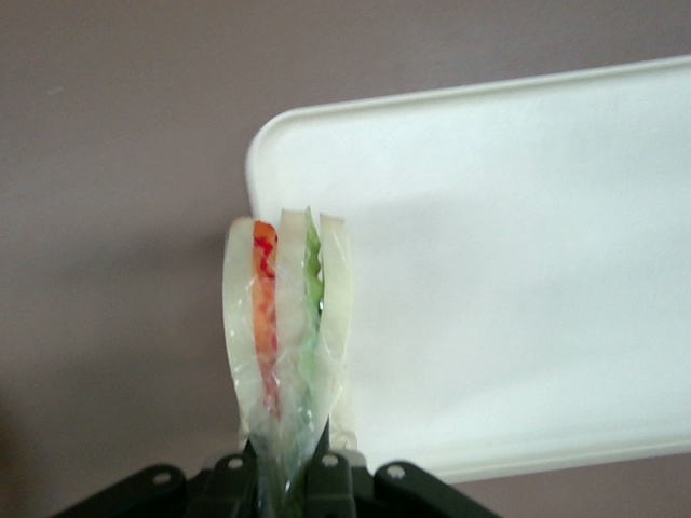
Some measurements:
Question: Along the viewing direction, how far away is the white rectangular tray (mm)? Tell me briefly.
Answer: Looking through the camera, the white rectangular tray is about 280 mm away.

